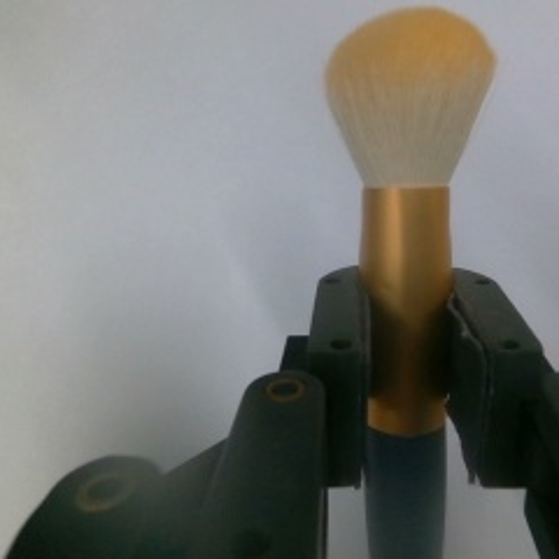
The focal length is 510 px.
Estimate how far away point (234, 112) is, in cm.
22.7
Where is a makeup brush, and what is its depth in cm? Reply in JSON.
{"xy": [408, 131], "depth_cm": 7.0}
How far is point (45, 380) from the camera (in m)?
0.182
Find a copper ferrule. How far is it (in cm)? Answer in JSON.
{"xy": [404, 252], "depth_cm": 7.9}
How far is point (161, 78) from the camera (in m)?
0.235
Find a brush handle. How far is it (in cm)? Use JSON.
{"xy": [404, 460], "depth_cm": 8.5}
